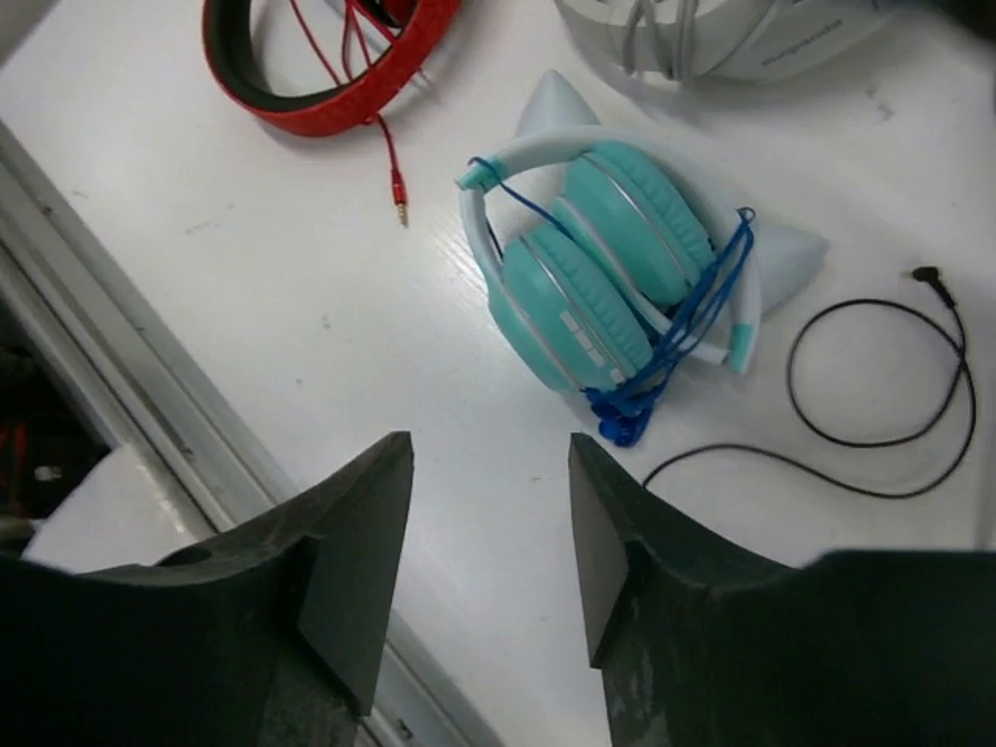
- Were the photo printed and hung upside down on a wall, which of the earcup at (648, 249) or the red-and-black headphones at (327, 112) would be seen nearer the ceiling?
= the earcup
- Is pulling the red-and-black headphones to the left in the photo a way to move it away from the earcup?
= yes
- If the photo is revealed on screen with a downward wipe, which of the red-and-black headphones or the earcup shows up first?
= the red-and-black headphones
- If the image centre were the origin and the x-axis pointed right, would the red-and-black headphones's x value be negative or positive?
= negative
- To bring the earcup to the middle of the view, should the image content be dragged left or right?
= left
